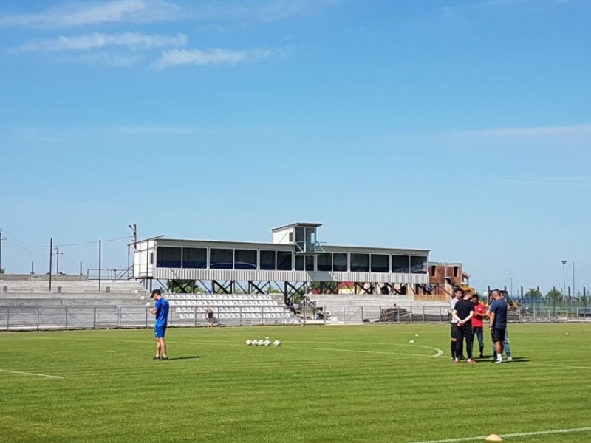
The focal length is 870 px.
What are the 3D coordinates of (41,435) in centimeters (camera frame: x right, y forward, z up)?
(-335, 1155, -281)

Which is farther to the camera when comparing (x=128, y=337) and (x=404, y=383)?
(x=128, y=337)

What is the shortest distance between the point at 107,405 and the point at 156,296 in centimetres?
1047

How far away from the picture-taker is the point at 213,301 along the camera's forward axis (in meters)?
77.2

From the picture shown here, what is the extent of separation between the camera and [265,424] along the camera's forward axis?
1239 cm

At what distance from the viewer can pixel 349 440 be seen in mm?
11090

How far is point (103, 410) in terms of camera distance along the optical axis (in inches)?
541

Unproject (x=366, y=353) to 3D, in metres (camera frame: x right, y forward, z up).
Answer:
(2.24, 27.75, -4.20)

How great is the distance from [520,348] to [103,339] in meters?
19.2

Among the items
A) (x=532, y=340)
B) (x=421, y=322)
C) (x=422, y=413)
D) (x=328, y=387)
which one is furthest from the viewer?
(x=421, y=322)

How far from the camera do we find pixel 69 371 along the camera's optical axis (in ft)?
68.1

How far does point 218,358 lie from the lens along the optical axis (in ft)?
83.9

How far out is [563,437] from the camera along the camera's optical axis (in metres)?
11.3

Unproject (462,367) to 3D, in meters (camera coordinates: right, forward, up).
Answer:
(4.23, 22.11, -3.71)

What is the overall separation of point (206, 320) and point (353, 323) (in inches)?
489

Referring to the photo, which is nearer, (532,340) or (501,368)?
(501,368)

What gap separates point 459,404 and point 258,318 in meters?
55.3

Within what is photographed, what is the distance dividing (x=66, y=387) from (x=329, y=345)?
17287 millimetres

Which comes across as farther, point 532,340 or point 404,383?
point 532,340

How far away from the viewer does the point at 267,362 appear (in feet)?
78.4

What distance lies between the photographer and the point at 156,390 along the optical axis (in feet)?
54.2

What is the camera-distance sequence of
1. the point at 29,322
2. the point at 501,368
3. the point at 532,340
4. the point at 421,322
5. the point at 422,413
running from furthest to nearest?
the point at 421,322, the point at 29,322, the point at 532,340, the point at 501,368, the point at 422,413

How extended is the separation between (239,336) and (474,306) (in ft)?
65.5
